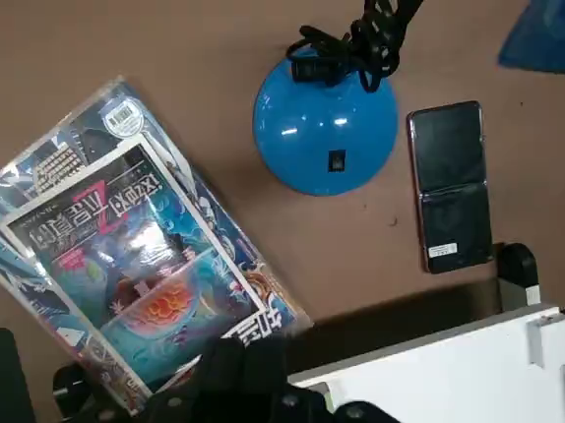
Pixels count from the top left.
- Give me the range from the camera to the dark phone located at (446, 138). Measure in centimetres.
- Maybe 37.8 centimetres.
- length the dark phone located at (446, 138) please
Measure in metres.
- close to 0.165 metres
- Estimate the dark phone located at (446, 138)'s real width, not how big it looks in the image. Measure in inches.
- Something like 3.0 inches.
